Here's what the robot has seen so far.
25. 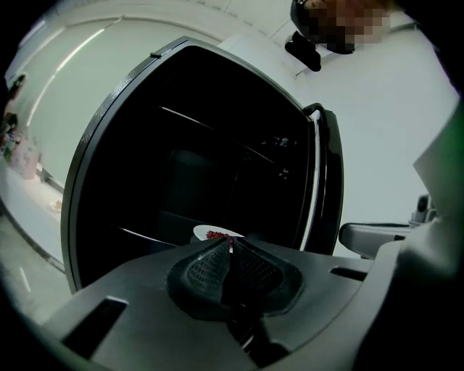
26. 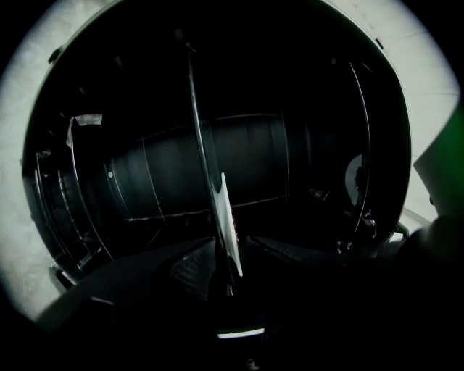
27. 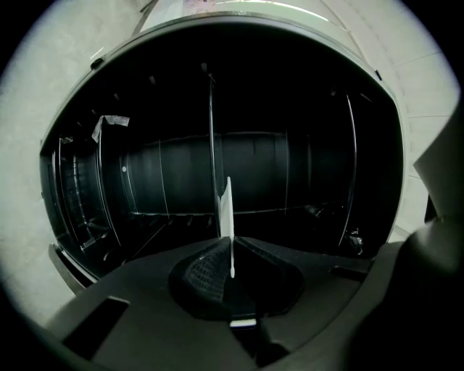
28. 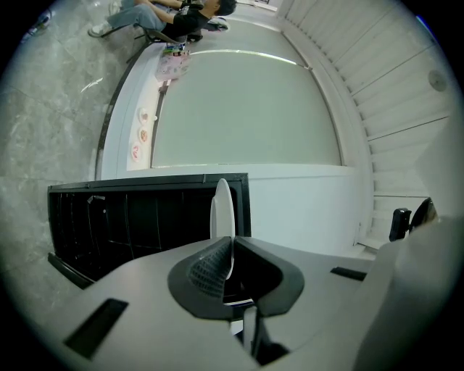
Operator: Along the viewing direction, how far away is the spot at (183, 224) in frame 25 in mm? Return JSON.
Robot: {"value_mm": 376}
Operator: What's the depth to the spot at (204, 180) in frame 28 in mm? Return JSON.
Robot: {"value_mm": 272}
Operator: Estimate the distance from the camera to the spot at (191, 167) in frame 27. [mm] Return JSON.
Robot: {"value_mm": 357}
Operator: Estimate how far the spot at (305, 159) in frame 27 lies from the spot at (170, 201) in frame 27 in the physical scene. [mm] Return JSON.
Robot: {"value_mm": 527}
